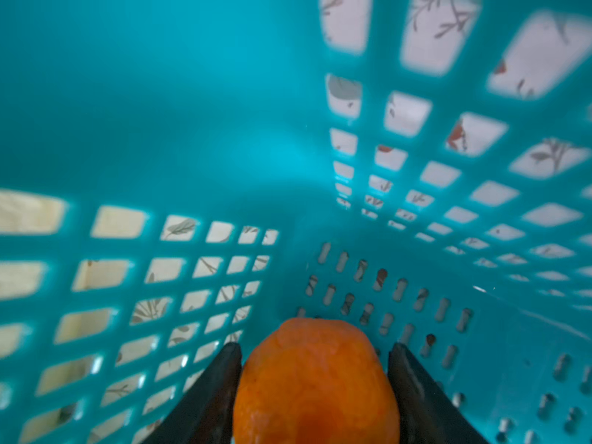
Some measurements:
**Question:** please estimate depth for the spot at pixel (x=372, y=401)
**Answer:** ~2.8 in

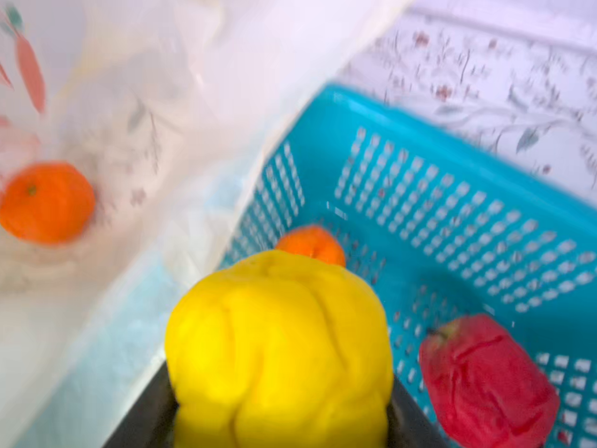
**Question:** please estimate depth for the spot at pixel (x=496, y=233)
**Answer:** ~8.9 in

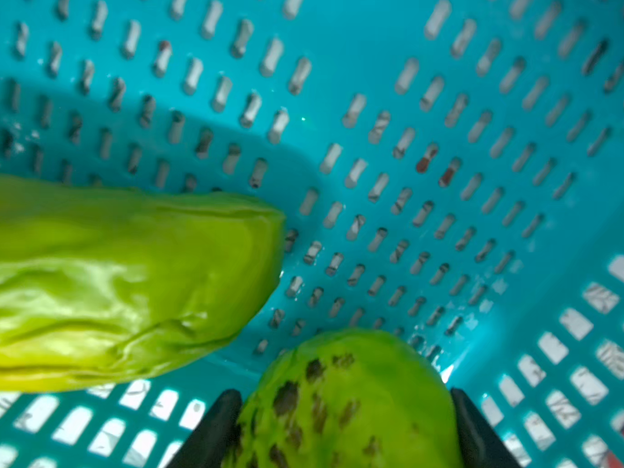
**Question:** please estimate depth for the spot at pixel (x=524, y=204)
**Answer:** ~4.4 in

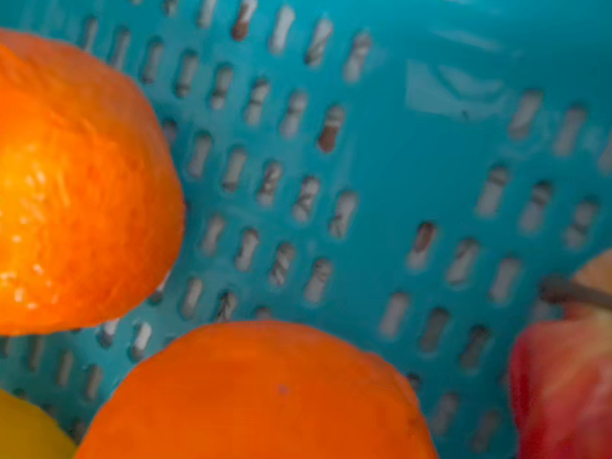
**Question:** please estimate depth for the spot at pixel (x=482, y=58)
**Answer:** ~4.2 in

